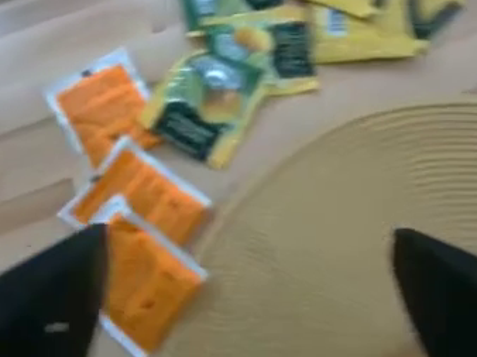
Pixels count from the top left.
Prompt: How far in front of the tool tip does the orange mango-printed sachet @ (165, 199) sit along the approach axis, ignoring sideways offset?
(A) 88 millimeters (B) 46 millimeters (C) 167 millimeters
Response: C

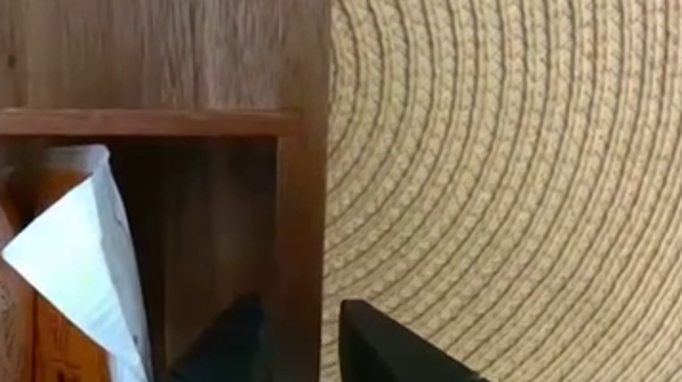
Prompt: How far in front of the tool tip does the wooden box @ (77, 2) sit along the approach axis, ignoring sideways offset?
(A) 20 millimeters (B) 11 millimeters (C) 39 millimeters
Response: C

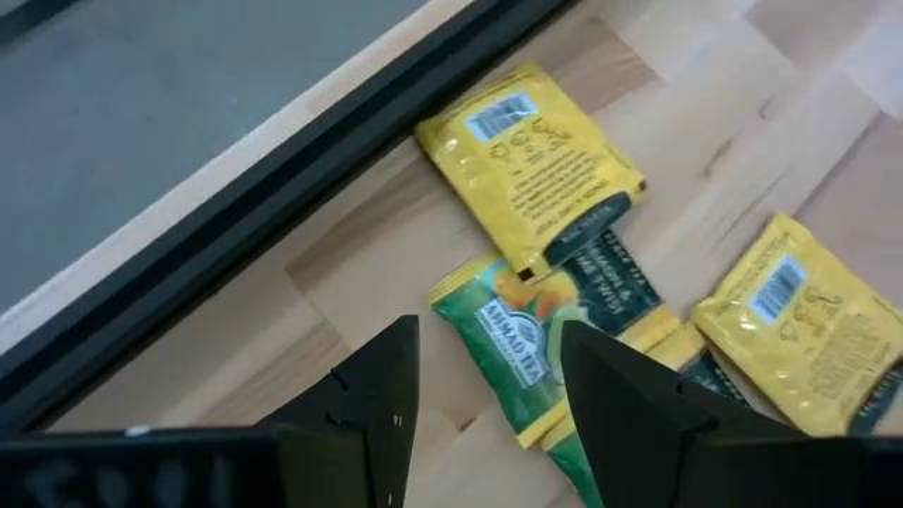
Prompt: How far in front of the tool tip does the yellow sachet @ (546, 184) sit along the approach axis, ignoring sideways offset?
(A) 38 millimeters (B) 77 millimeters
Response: B

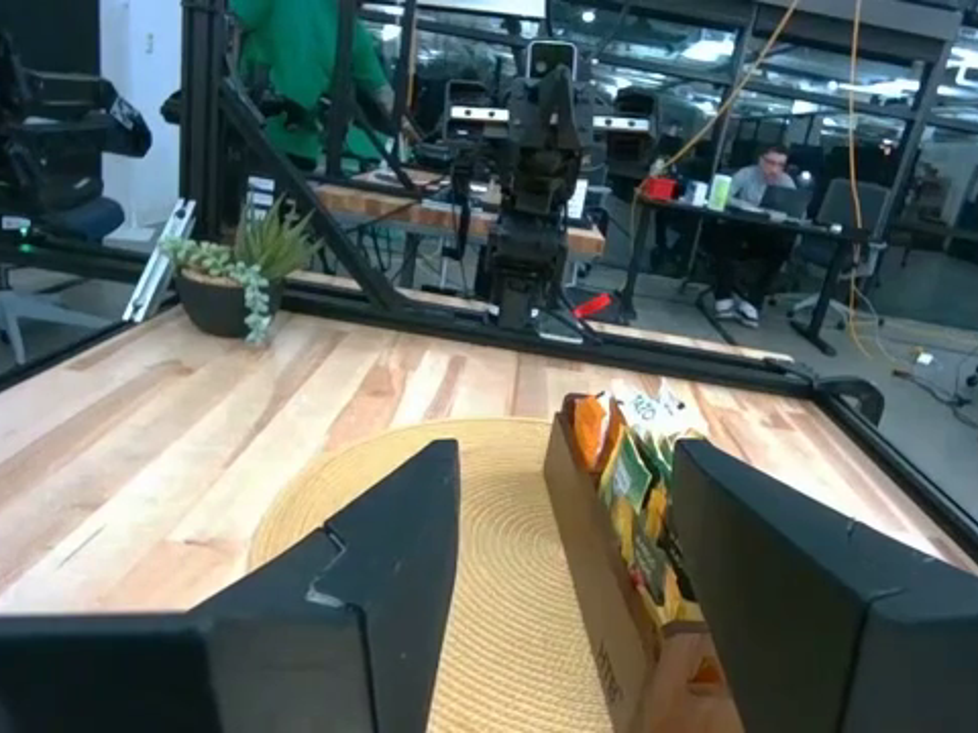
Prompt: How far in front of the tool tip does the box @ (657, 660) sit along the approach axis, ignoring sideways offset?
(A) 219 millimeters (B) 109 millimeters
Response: B

